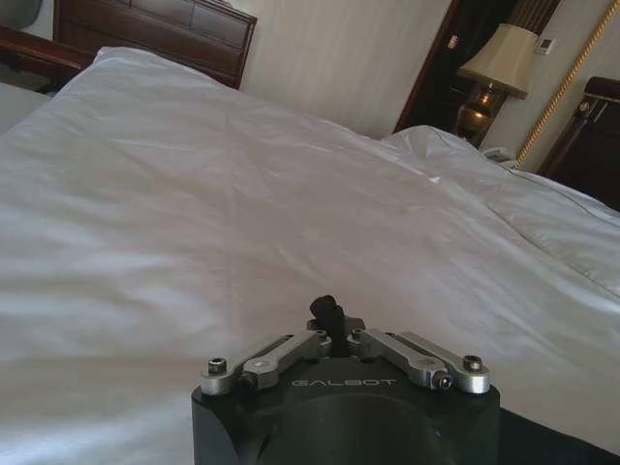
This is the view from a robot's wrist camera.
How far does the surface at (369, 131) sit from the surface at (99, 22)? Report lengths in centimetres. 227 cm
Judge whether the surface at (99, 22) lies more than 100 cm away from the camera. Yes
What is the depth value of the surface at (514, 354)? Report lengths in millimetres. 467 mm
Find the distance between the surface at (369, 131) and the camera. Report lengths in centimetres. 360 cm
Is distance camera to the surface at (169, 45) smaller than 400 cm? Yes
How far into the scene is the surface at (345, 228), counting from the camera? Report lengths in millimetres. 581 mm
